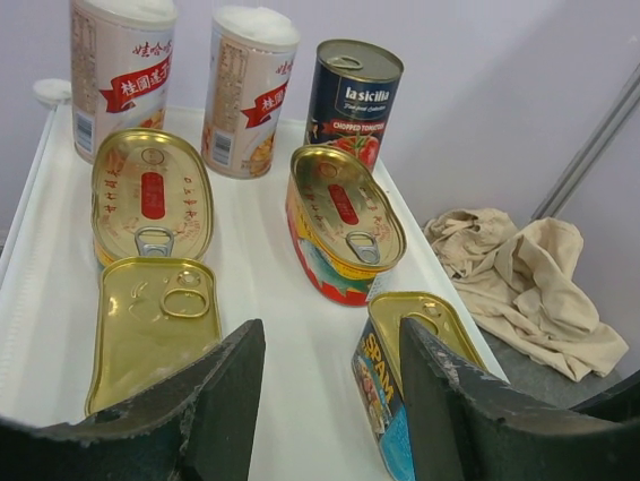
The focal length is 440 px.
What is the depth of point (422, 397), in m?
0.108
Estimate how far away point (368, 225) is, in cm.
32.3
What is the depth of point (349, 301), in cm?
30.8
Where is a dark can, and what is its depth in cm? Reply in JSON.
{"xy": [356, 79], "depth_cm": 34.6}
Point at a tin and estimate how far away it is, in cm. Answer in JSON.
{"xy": [346, 231], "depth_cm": 31.2}
